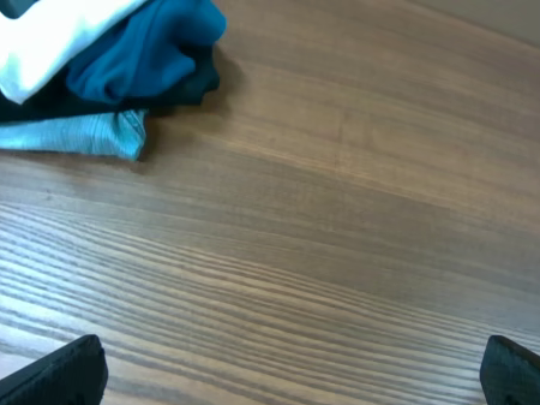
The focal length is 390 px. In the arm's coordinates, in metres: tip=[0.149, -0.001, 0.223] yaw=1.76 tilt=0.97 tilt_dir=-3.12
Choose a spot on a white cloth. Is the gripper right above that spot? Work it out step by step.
White cloth: pixel (23, 47)
Where the gripper would land: (221, 401)
Gap right in the image ≈ -0.172 m
Gap up in the image ≈ 0.220 m
Image right, in the arm's axes = (cos(yaw), sin(yaw)) = (cos(1.76), sin(1.76)) = (-0.188, 0.982)
Image up, in the arm's axes = (-sin(yaw), cos(yaw)) = (-0.982, -0.188)
Move = gap right × image right + gap up × image up = -0.172 × (-0.188, 0.982) + 0.220 × (-0.982, -0.188) = (-0.184, -0.210) m
Target = tip + move = (0.149, -0.001) + (-0.184, -0.210) = (-0.035, -0.211) m
Distance to move = √((-0.184)² + (-0.210)²) = 0.279 m
Lined up (within 0.02 m)? 0.279 ≥ 0.02, so no
